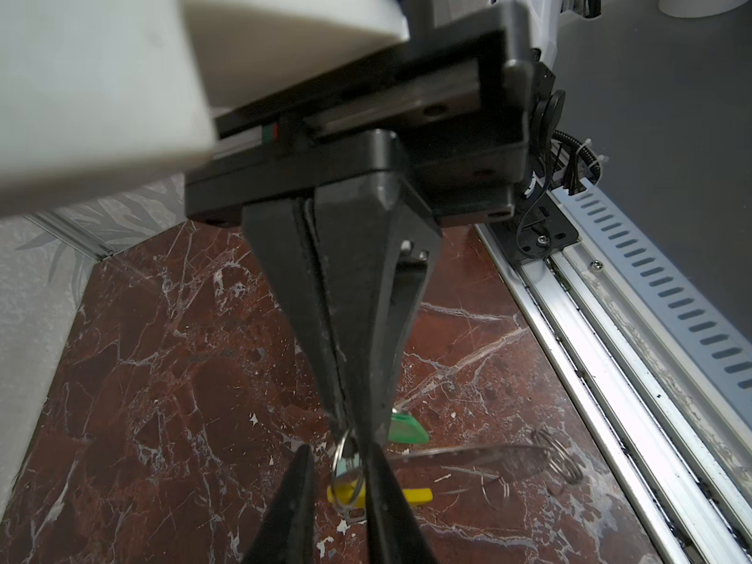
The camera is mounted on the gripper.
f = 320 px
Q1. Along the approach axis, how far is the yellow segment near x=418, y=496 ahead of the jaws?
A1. ~10.1 cm

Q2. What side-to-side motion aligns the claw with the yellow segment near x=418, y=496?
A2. Right by 6.8 cm

